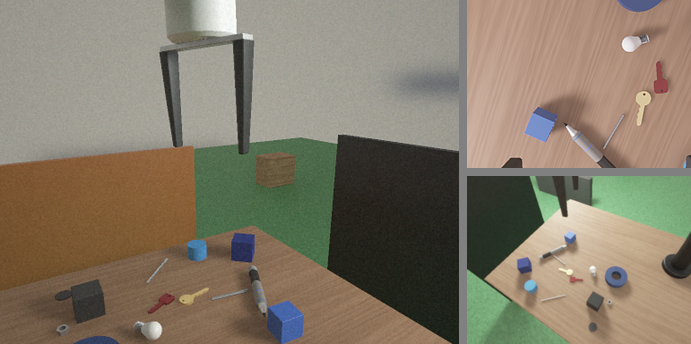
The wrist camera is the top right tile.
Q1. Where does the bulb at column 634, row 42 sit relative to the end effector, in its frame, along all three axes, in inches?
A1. 2.0 inches to the right, 2.8 inches up, 8.5 inches forward

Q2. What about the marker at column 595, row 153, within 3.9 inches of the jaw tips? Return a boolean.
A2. false

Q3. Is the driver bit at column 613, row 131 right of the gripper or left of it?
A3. right

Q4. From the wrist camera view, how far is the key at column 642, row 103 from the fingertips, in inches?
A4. 9.6 inches

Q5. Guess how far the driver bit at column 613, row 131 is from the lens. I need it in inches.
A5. 15.7 inches

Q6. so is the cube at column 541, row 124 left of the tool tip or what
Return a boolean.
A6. true

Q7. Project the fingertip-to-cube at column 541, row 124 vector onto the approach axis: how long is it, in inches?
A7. 8.2 inches

